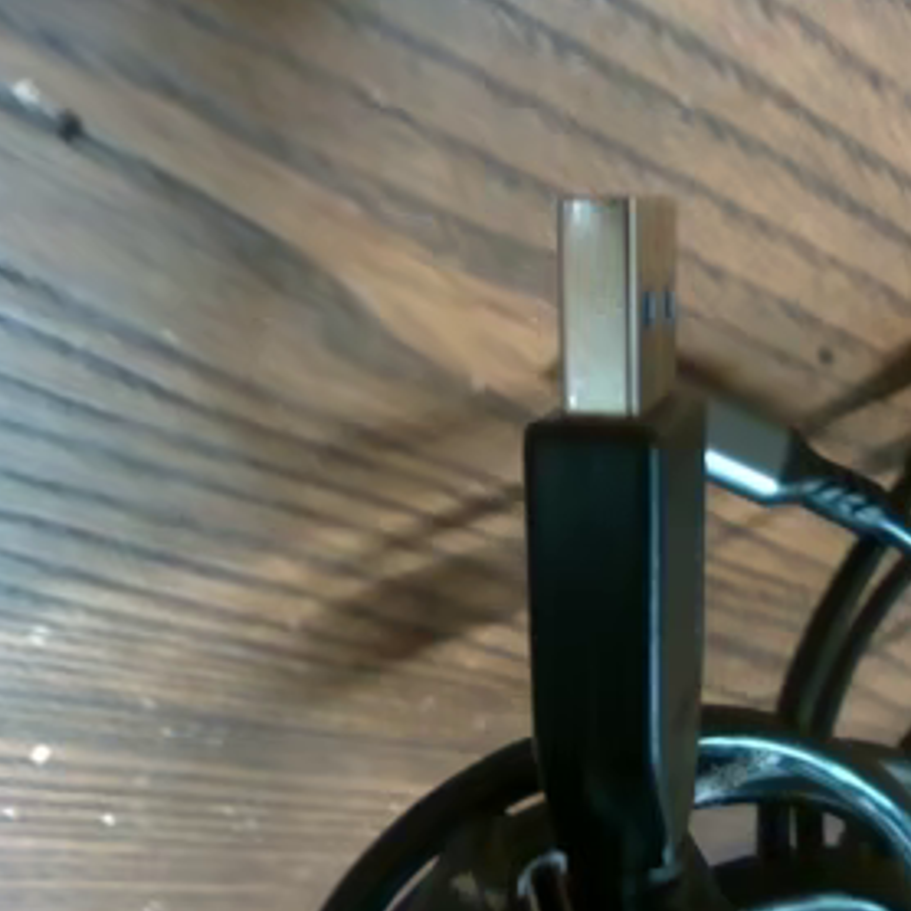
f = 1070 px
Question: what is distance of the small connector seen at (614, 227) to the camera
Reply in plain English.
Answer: Relative to the camera, the small connector seen at (614, 227) sits at a depth of 76 millimeters.

